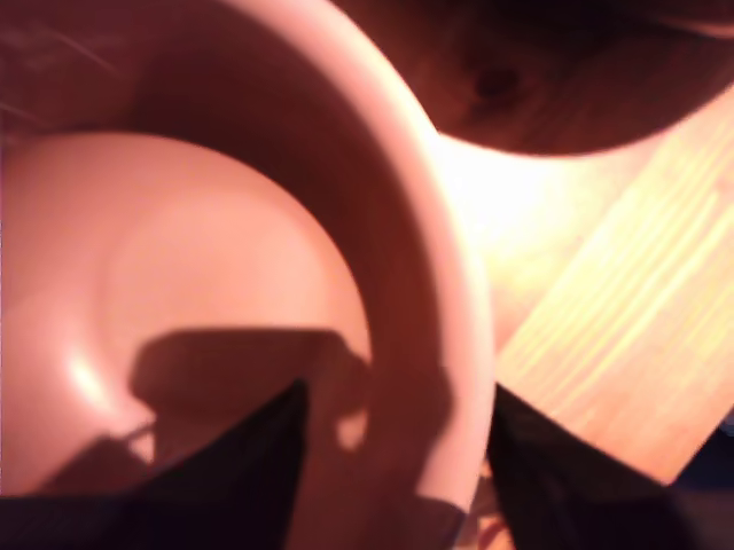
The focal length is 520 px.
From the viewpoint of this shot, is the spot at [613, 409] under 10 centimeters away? No
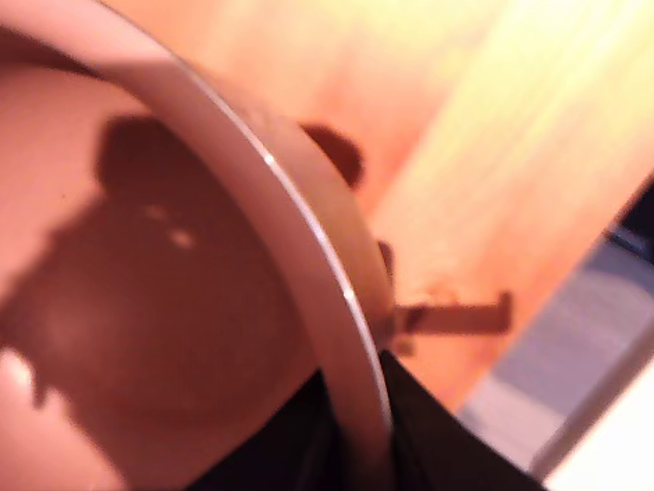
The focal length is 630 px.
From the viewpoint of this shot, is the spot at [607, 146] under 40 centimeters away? Yes
